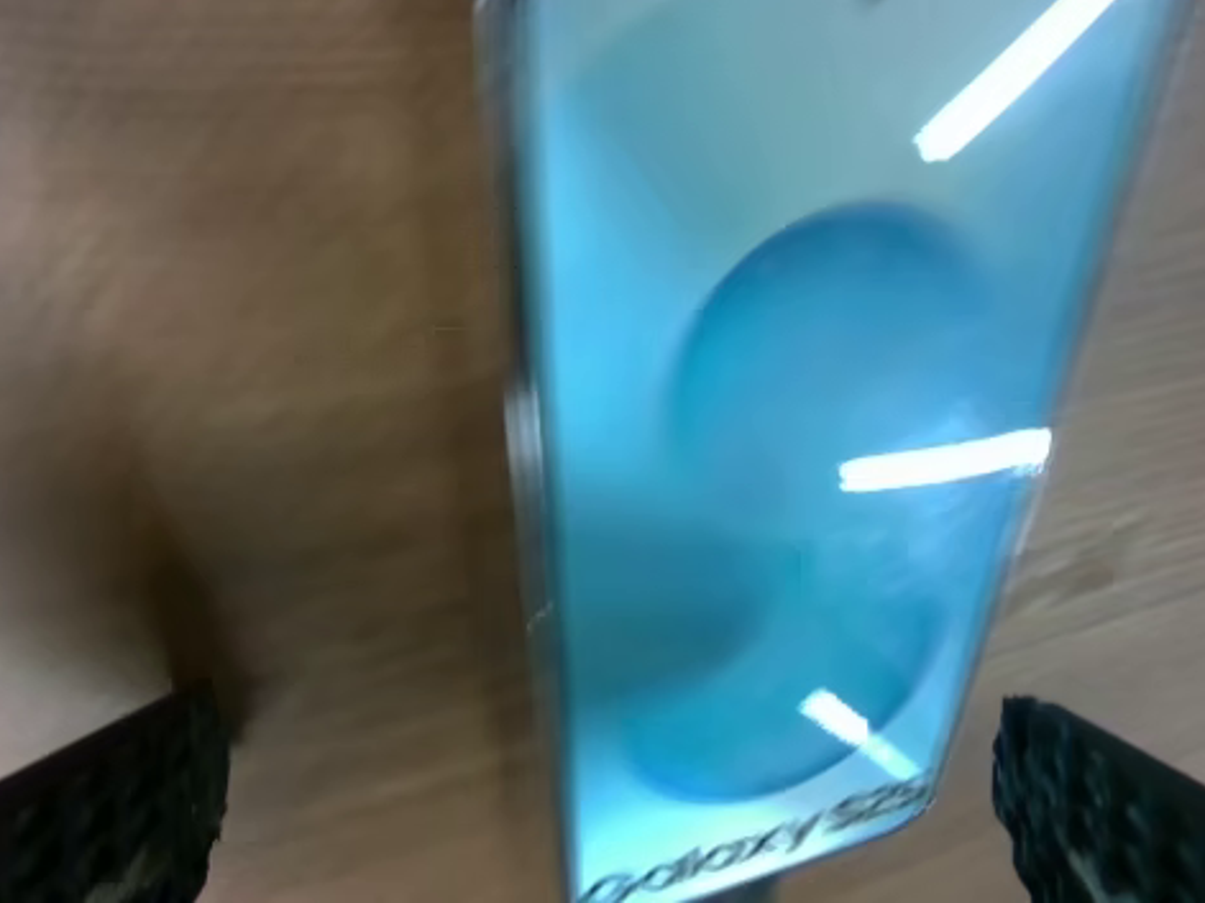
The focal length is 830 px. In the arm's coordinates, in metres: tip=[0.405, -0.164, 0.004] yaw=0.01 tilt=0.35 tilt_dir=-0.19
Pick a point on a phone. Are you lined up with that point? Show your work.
Phone: at (817, 159)
Where the gripper would land: (587, 672)
Gap right in the image: about 0.023 m
Gap up in the image: about 0.061 m
Image right, in the arm's axes = (cos(yaw), sin(yaw)) = (cos(0.01), sin(0.01)) = (1.000, 0.010)
Image up, in the arm's axes = (-sin(yaw), cos(yaw)) = (-0.010, 1.000)
Move = gap right * image right + gap up * image up = 0.023 * (1.000, 0.010) + 0.061 * (-0.010, 1.000) = (0.022, 0.061) m
Goal = tip + move = (0.405, -0.164) + (0.022, 0.061) = (0.427, -0.103) m
Distance to move = sqrt(0.022^2 + 0.061^2) = 0.065 m
Lined up (within 0.02 m)? 0.065 >= 0.02, so no
